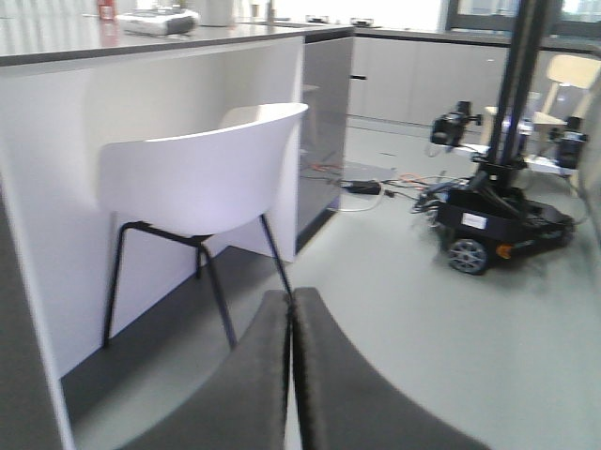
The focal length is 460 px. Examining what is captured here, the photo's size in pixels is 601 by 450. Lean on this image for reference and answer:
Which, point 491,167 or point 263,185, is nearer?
point 263,185

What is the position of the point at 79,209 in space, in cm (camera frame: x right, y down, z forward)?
(-55.4, 1.4, 123.1)

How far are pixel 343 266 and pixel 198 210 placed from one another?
3.243 ft

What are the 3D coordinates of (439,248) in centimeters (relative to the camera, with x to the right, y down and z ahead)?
(69.1, 20.7, 215.4)

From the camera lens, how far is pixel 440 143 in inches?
85.13

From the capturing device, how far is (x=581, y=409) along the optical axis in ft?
4.294

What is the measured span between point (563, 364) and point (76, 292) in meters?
1.493

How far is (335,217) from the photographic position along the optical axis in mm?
2440

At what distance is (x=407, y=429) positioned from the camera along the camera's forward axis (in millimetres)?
61

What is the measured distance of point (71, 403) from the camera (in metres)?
1.261

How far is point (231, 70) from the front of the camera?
1687 millimetres

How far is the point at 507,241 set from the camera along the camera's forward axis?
1912 mm

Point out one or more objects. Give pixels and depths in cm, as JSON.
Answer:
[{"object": "counter", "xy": [189, 39], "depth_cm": 104.8}]

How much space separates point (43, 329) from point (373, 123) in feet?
12.260

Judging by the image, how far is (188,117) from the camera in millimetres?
1557

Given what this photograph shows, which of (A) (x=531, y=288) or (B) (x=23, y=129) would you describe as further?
(A) (x=531, y=288)

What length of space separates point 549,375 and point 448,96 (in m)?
2.865

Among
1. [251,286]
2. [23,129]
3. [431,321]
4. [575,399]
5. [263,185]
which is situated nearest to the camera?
[23,129]
